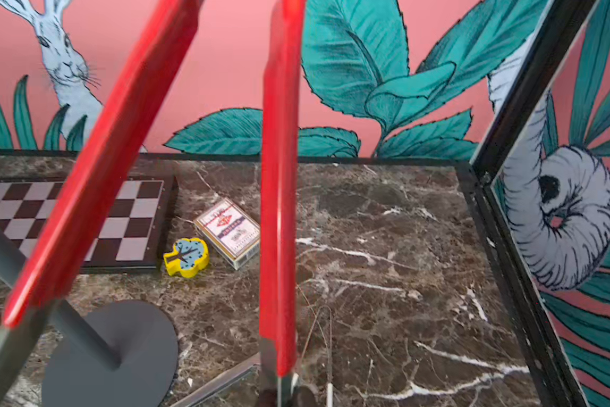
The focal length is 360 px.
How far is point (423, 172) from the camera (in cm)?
57.2
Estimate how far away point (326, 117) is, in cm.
58.4
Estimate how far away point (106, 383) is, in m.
0.375
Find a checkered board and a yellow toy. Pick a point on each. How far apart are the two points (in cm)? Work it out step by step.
Checkered board: pixel (16, 200), depth ≈ 50.1 cm
Yellow toy: pixel (186, 260), depth ≈ 45.5 cm
Difference across the image ≈ 26.1 cm
Depth difference = 50.1 - 45.5 = 4.6 cm
Total distance = √(difference across the image² + depth difference²) = √(26.1² + 4.6²) = 26.5 cm
